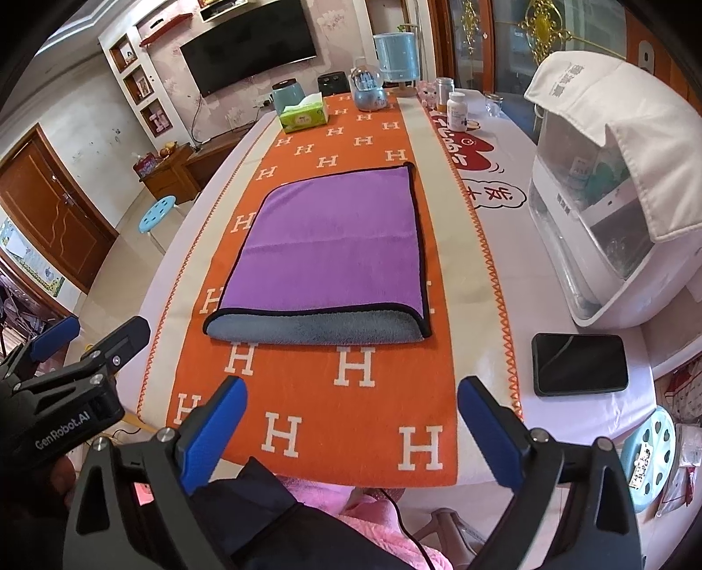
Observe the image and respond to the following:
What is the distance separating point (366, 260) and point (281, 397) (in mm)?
206

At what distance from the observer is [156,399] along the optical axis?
1.009 feet

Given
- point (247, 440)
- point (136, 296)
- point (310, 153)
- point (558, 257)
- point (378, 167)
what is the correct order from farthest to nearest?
1. point (136, 296)
2. point (310, 153)
3. point (378, 167)
4. point (558, 257)
5. point (247, 440)

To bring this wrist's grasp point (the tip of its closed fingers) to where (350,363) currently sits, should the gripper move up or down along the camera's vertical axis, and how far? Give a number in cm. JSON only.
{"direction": "down", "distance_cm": 3.2}

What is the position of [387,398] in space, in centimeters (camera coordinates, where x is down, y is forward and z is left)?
(10.1, 26.5, -3.6)

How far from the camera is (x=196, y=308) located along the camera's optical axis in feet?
1.253

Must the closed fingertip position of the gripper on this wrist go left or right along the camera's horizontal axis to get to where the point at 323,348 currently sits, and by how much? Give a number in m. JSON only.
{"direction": "left", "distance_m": 0.035}

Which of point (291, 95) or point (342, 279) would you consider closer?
point (342, 279)

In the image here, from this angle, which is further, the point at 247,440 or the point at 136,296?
the point at 136,296

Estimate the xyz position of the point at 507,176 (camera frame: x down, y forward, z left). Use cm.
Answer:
(-24.5, 41.7, -30.2)

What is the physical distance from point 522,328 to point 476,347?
0.066 metres

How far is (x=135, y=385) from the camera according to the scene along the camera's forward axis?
1.071 ft

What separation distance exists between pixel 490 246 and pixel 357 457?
32.0 cm

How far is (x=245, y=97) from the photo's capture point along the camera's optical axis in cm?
173.8

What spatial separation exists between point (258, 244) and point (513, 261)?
393 mm

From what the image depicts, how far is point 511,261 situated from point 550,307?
84 millimetres

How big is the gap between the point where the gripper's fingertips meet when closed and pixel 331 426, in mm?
163

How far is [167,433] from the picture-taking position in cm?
6.5

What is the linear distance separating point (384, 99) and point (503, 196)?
522 mm

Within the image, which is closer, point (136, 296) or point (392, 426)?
point (392, 426)

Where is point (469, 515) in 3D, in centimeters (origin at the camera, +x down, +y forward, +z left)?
(75.7, 65.5, -41.2)

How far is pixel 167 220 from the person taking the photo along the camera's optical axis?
207.8 centimetres

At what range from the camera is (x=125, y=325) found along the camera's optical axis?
0.108 meters

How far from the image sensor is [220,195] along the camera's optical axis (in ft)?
1.834

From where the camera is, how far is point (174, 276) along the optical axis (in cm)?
43.7

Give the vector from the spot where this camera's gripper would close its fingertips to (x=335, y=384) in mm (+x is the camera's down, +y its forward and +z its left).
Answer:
(54, 155, 19)

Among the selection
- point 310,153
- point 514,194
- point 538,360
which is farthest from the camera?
point 310,153
